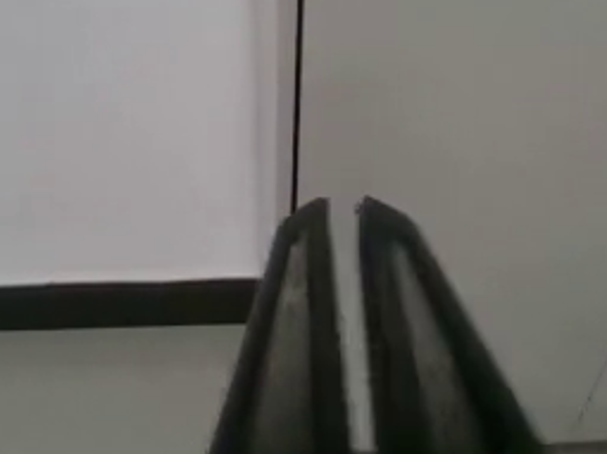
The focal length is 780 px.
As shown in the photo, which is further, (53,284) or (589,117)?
(53,284)

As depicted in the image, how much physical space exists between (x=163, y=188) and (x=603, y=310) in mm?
382

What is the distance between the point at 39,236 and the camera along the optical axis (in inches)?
27.83

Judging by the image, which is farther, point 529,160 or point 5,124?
point 5,124

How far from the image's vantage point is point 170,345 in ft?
2.519

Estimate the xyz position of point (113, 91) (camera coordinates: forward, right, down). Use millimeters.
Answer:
(623, -155, -109)

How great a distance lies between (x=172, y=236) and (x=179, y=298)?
74mm

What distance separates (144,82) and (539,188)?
13.31 inches

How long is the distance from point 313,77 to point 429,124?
2.57 inches

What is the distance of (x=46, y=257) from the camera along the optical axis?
0.723 metres

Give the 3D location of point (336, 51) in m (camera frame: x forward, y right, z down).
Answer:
(0.349, 0.014, -0.078)

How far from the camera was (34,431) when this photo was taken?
0.692m

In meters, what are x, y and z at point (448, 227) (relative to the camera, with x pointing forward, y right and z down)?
(0.428, 0.078, 0.000)

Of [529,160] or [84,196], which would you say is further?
[84,196]

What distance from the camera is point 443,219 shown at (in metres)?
0.424

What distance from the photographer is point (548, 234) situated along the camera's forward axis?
0.440 m

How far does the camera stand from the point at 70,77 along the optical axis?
2.008 feet

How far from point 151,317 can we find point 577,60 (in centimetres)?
52.3

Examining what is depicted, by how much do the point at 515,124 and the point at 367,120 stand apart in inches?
2.97

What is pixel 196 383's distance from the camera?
2.429 feet

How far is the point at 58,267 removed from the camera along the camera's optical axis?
73.1cm
